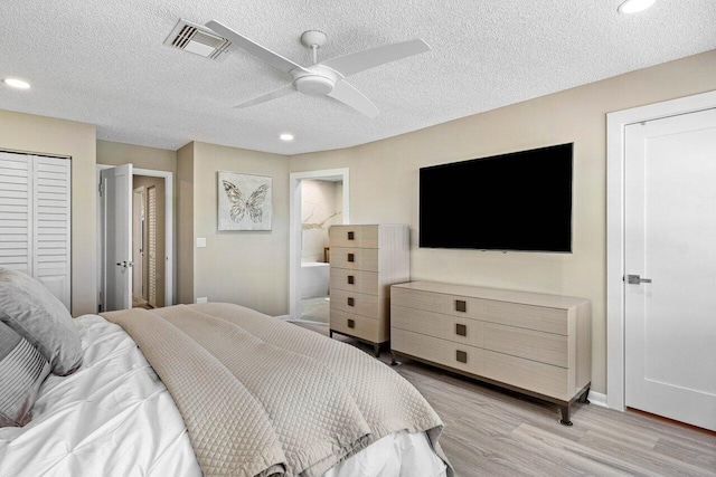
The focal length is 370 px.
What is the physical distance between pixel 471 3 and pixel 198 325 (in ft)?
7.16

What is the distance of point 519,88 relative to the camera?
2.77 metres

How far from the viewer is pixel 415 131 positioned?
3.89 metres

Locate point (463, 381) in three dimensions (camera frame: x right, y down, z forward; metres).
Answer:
(0.86, 1.17, 3.04)

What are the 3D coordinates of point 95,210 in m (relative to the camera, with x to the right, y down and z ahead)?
(-2.62, -0.28, 3.72)

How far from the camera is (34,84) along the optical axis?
106 inches

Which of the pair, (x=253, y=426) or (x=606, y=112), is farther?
(x=606, y=112)

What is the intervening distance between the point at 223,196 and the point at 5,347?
348cm

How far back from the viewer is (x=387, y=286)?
3.70 meters

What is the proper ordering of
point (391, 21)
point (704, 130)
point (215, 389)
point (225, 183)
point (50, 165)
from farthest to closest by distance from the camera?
point (225, 183)
point (50, 165)
point (704, 130)
point (391, 21)
point (215, 389)

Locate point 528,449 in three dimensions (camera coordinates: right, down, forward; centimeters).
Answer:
(95, 118, 208)

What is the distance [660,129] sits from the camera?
2.41 meters

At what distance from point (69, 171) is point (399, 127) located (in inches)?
127

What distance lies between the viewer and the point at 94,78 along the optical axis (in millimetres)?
2594

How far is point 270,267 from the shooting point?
503cm

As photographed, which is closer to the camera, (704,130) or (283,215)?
(704,130)

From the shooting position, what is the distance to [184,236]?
4629 millimetres

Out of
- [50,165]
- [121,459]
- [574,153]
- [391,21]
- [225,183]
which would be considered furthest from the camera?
[225,183]

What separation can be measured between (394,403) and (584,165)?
90.9 inches

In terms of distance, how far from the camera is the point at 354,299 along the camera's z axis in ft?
12.8

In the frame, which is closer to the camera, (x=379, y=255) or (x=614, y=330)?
(x=614, y=330)

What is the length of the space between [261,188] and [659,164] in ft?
13.3

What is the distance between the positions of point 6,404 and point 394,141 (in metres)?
3.71
